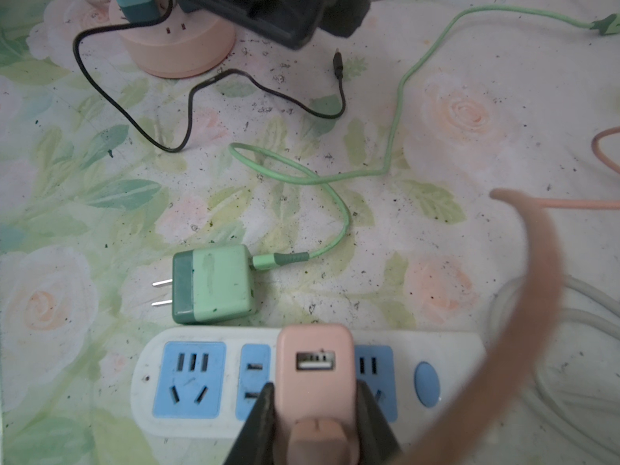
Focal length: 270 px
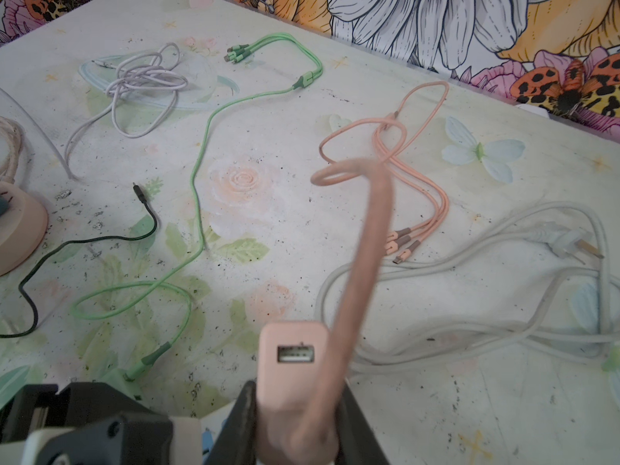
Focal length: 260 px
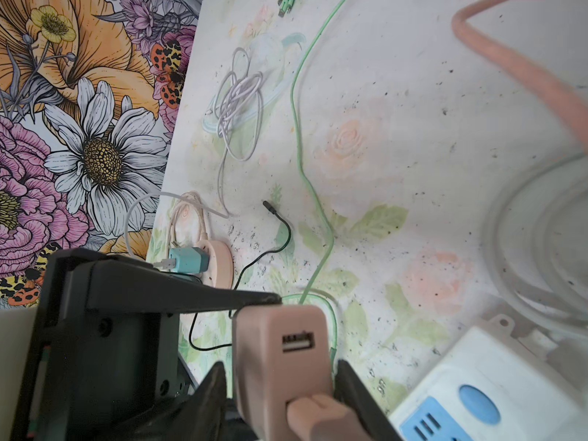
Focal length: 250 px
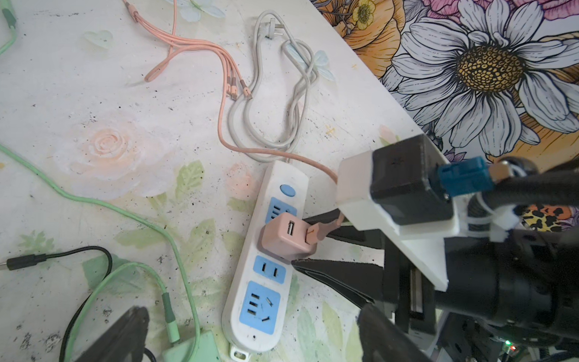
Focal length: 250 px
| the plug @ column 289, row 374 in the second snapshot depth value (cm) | 8.2 |
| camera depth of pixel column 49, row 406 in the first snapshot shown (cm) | 15.8 |
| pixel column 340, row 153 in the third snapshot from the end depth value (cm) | 35.0 |
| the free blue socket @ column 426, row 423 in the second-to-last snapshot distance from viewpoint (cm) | 15.6 |
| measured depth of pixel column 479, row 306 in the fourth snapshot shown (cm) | 17.8 |
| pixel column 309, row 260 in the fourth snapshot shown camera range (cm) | 21.9 |
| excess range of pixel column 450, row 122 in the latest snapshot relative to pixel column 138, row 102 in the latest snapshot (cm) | 34.6 |
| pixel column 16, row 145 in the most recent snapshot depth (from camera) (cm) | 20.4 |
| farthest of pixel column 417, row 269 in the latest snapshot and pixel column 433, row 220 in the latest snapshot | pixel column 417, row 269 in the latest snapshot |
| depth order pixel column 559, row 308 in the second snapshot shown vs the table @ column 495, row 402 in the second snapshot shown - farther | pixel column 559, row 308 in the second snapshot shown |
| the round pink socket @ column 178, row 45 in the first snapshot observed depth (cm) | 22.8 |
